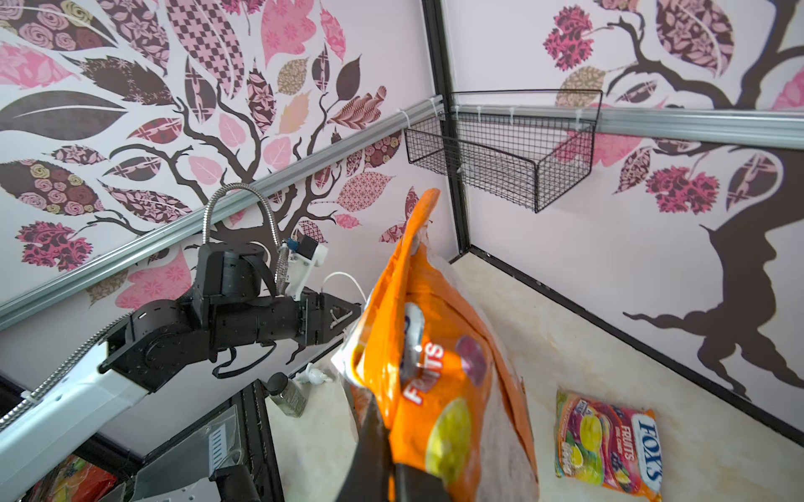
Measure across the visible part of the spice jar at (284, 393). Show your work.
Actual span: about 11.0 cm
Edges: (270, 377), (302, 412)
Apparent span = sqrt((302 - 270)^2 + (412 - 377)^2) = 47 px
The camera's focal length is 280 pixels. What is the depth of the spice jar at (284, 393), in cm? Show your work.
Depth = focal length * actual span / apparent span = 280 * 11.0 / 47 = 65.5 cm
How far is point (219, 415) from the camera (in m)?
0.697
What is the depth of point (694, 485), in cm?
40.6
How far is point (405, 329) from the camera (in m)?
0.081
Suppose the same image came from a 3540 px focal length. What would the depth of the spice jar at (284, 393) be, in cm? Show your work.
Depth = focal length * actual span / apparent span = 3540 * 11.0 / 47 = 828.5 cm
